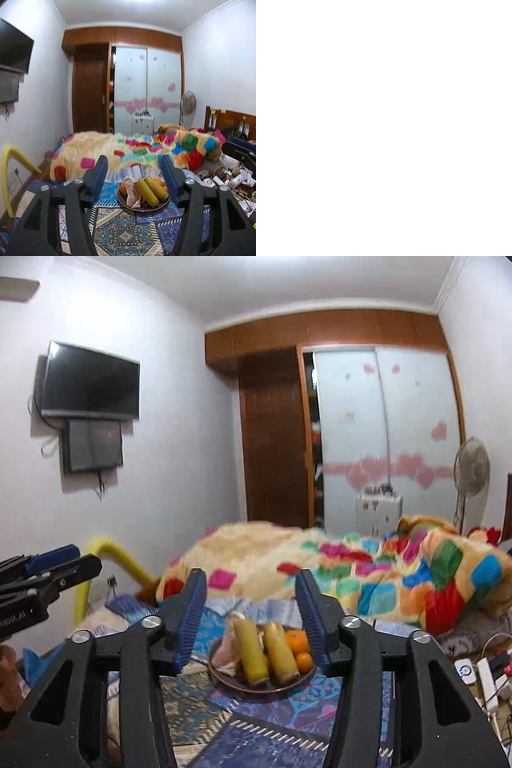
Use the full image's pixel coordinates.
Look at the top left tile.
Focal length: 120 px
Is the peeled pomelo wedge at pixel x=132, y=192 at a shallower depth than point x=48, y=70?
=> yes
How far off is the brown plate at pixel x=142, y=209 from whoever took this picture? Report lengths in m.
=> 0.33 m from the camera.
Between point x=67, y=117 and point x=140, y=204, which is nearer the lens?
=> Point x=140, y=204, by the look of it.
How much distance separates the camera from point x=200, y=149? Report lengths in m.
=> Estimated at 0.73 m.
